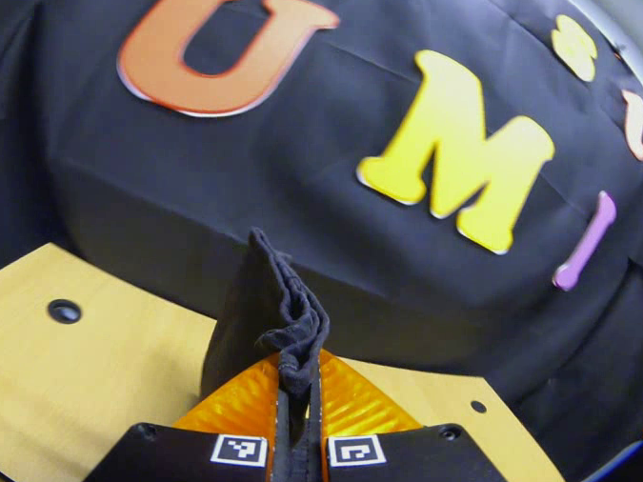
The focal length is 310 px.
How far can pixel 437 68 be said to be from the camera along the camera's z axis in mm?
350

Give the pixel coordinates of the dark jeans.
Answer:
[270,315]

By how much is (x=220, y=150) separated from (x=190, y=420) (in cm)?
35.5

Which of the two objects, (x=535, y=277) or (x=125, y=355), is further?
(x=535, y=277)

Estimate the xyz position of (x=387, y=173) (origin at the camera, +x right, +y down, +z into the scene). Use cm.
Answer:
(8.9, -10.2, 39.5)

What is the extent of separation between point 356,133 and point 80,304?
0.474 m

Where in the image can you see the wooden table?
(12, 369)

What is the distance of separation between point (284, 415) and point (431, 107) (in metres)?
0.427

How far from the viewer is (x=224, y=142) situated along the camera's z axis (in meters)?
0.356

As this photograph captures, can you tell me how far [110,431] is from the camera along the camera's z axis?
0.191 meters

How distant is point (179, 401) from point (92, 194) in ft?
1.124

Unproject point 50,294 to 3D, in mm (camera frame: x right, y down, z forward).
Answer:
(-384, 91, 299)

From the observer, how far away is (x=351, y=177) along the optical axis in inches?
15.44

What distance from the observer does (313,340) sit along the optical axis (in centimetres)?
12.9

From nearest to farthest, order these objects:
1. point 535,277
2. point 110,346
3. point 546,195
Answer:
1. point 110,346
2. point 546,195
3. point 535,277

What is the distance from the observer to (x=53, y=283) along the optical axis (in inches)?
12.72

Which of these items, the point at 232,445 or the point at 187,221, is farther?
the point at 187,221

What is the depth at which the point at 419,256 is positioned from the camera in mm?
449

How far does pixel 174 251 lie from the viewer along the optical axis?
1.319 feet
